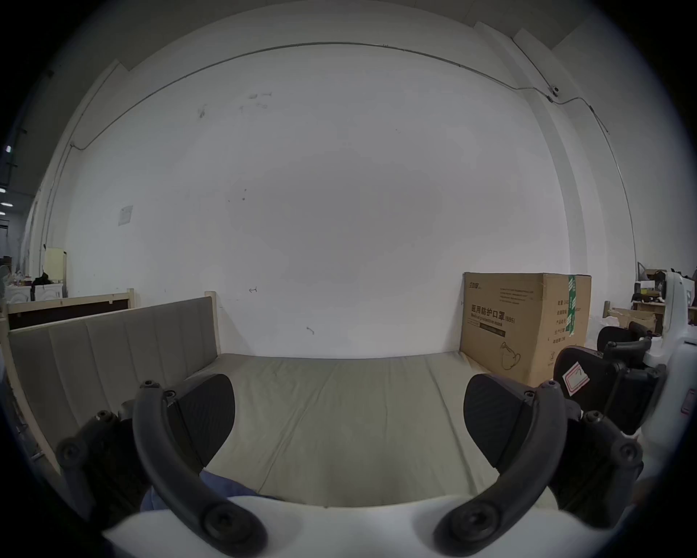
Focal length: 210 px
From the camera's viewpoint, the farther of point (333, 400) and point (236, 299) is point (236, 299).
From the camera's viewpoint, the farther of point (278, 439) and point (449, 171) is point (449, 171).
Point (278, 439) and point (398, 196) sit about 1.273 m from each other.
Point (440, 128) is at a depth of 1.116 m.
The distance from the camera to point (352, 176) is 1.124 m.
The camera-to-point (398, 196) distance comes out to 1.138 m.
